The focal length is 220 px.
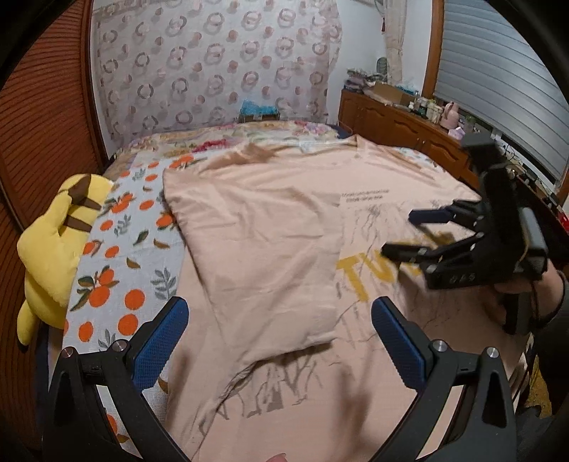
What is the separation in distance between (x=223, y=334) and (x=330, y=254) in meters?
0.117

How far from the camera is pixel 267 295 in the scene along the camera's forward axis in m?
0.165

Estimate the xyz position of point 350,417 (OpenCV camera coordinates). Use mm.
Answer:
(47, 115, 103)

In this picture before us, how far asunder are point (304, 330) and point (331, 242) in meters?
0.094

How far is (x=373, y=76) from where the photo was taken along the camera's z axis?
1488mm

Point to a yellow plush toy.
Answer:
(60,245)

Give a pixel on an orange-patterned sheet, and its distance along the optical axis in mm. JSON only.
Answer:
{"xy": [120, 248], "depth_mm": 187}

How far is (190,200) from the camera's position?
23.0 cm

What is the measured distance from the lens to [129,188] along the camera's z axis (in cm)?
26.5

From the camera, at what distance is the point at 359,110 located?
1727 mm

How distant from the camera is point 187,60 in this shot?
4.118 feet

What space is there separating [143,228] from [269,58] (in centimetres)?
201.2

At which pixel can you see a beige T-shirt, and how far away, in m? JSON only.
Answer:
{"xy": [270, 227], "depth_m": 0.217}

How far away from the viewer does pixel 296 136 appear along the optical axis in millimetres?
1138

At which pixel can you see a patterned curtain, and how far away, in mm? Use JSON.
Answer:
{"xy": [213, 64], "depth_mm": 1362}

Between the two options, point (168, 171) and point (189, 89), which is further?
point (189, 89)

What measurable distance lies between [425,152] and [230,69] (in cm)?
168.6

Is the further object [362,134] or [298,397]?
[362,134]

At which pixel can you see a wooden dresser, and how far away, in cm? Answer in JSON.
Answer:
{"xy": [402, 124], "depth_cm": 130.9}

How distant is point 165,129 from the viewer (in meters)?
1.626

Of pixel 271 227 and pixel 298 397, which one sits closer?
pixel 298 397

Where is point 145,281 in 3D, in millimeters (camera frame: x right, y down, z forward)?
(-117, 37, 165)
